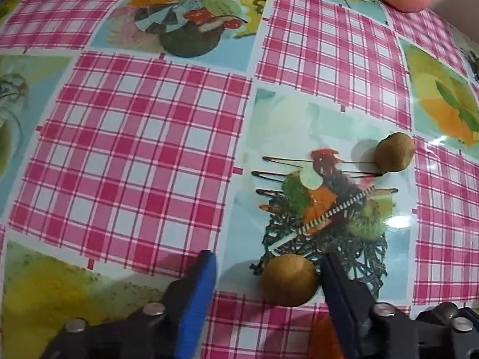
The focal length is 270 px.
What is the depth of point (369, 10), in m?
0.236
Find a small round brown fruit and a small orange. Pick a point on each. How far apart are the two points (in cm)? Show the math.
Small round brown fruit: at (288, 280), depth ~ 11.7 cm
Small orange: at (326, 352), depth ~ 10.8 cm
Offset in the image plane ~ 4.0 cm
Depth offset = 11.7 - 10.8 = 0.9 cm
Distance = sqrt(offset in the image plane**2 + depth offset**2) = sqrt(4.0**2 + 0.9**2) = 4.1 cm
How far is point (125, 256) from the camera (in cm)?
12.2
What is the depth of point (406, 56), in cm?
22.1
